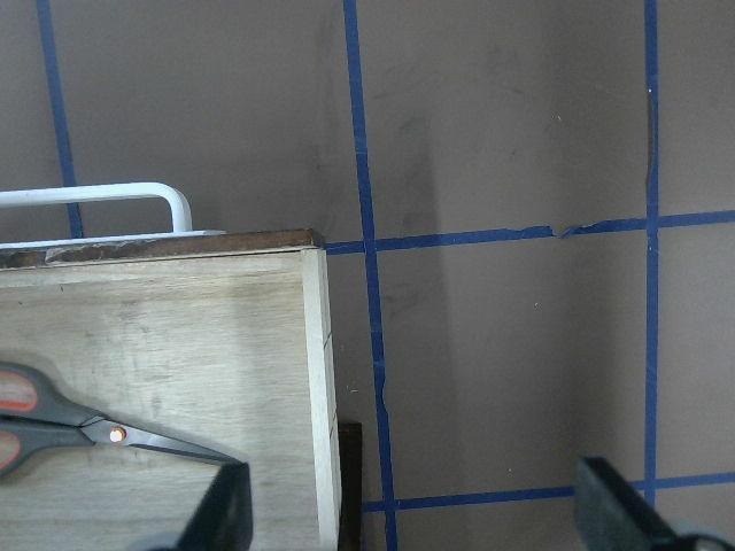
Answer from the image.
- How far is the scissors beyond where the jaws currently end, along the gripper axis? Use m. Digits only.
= 0.177
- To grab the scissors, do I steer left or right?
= left
